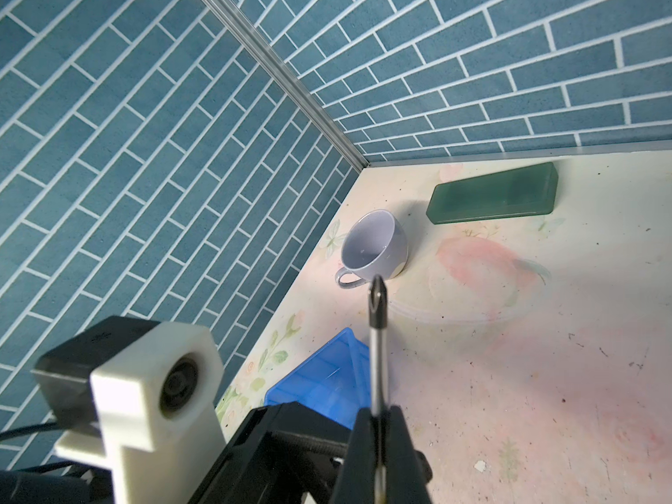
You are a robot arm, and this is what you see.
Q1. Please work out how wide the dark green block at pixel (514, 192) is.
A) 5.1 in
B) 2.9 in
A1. B

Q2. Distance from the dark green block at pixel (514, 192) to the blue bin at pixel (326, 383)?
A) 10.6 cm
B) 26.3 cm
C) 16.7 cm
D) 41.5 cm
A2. D

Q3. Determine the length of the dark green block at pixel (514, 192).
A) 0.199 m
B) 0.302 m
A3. A

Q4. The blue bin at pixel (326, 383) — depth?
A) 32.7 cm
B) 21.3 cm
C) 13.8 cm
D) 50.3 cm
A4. D

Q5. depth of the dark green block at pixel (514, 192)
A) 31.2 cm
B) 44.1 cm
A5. B

